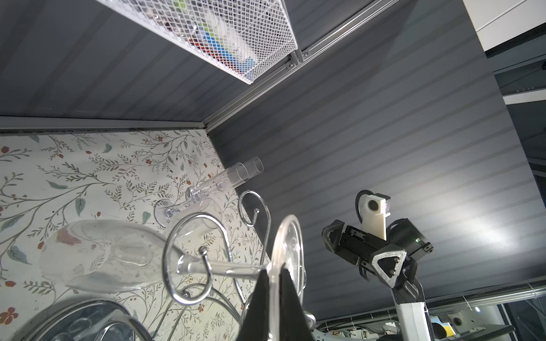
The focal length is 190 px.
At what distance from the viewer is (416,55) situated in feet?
2.026

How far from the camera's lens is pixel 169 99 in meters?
0.540

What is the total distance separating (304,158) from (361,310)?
0.678 m

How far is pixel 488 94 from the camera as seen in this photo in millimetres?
586

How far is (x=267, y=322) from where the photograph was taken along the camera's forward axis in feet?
0.211

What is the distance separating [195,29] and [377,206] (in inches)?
15.73

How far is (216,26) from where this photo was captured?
10.14 inches

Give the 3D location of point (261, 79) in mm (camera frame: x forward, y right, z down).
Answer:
(732, -44, -326)

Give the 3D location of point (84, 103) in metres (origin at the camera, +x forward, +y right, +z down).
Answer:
(0.395, -0.392, -0.131)

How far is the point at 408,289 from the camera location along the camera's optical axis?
0.419 metres

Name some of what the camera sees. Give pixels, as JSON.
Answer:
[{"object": "wine glass", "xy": [124, 256]}]

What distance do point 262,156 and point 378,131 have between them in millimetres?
454

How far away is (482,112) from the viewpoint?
0.598 meters

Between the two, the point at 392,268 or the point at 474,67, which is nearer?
the point at 392,268

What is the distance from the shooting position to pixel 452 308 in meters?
0.712

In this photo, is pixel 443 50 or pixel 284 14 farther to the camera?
pixel 443 50

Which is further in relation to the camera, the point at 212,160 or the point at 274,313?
the point at 212,160

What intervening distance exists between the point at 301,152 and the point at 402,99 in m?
0.382
